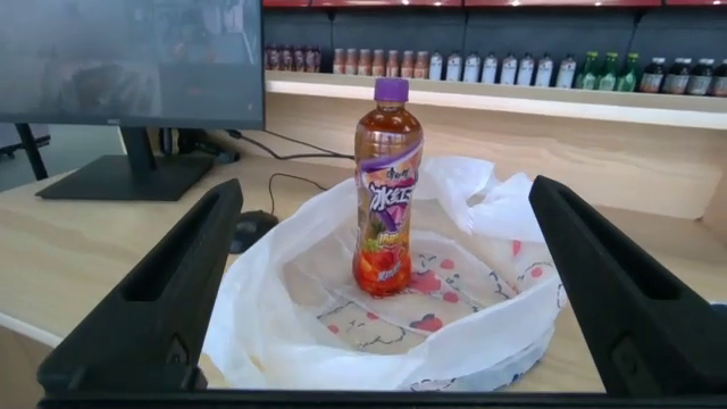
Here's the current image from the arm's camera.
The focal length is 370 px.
Give me the width of the bottle at (386, 186), please. Answer in meters. -> 0.053 metres.
Could you estimate how far the bag at (273, 307) is from the camera? Answer in meters. -> 0.316 metres.
What's the 3D distance the bag at (273, 307) to the bottle at (386, 186)? Answer in meters. -> 0.141 metres.
How much distance separates the camera from the bottle at (386, 186)? Answer in meters. -> 0.322 metres.
